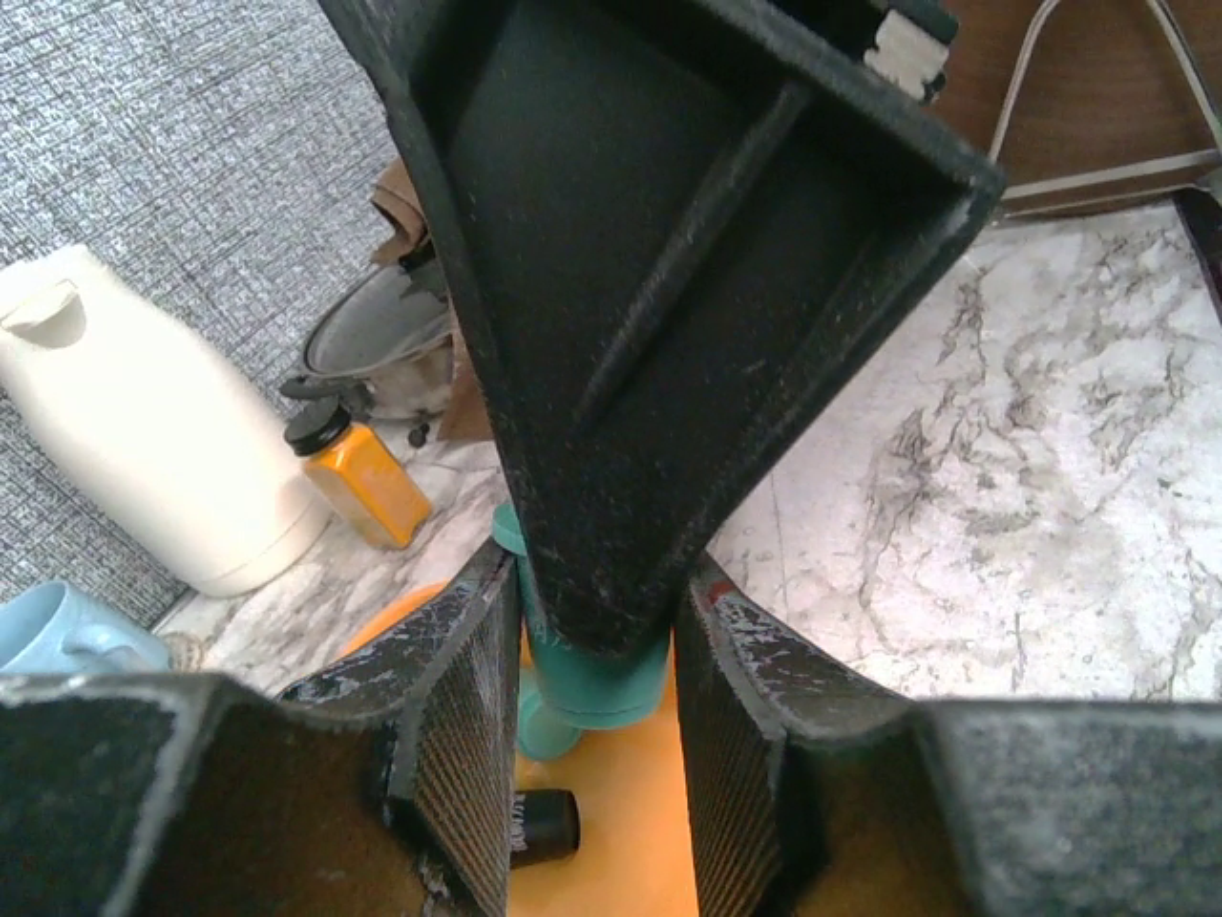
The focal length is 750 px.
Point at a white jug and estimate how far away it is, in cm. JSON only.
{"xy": [134, 405], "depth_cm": 47.7}
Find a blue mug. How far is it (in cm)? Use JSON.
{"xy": [58, 631], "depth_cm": 45.1}
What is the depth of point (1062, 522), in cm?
32.7
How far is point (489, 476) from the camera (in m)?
0.54
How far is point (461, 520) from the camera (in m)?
0.52
